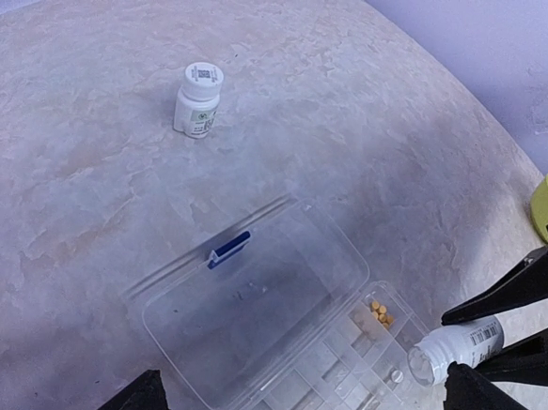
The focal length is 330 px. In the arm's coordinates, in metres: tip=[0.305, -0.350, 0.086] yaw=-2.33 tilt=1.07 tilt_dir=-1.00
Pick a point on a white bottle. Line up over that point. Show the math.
White bottle: at (197, 102)
Spot straight below the gripper: (247, 398)
Gap right in the picture ≈ -0.053 m
Gap up in the picture ≈ 0.163 m
Picture right, in the arm's axes = (cos(yaw), sin(yaw)) = (cos(-2.33), sin(-2.33)) = (-0.688, -0.725)
Picture up, in the arm's axes = (-sin(yaw), cos(yaw)) = (0.725, -0.688)
Move = gap right × picture right + gap up × picture up = -0.053 × (-0.688, -0.725) + 0.163 × (0.725, -0.688) = (0.155, -0.074) m
Goal = tip + move = (0.305, -0.350) + (0.155, -0.074) = (0.460, -0.424) m
Length of the move = √(0.155² + (-0.074)²) = 0.172 m
Lined up already (within 0.02 m)? 0.172 ≥ 0.02, so no
